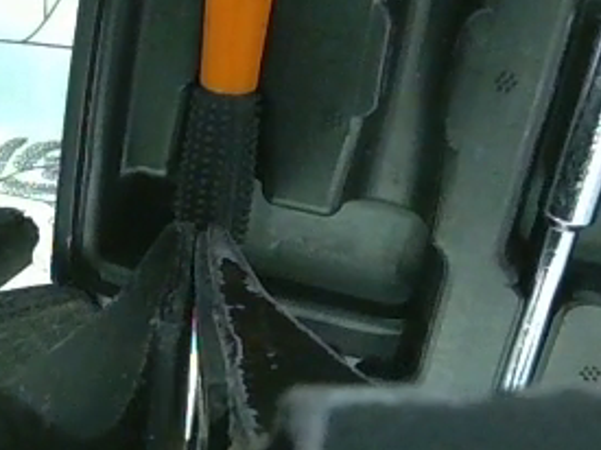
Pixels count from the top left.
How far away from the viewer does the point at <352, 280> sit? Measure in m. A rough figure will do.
0.17 m
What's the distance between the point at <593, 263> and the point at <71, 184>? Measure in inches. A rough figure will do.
4 in
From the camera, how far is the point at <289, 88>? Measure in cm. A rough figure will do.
14 cm
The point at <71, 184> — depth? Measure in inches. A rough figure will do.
6 in
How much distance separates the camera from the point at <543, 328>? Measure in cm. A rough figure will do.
16 cm
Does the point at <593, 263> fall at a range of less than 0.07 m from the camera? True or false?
False
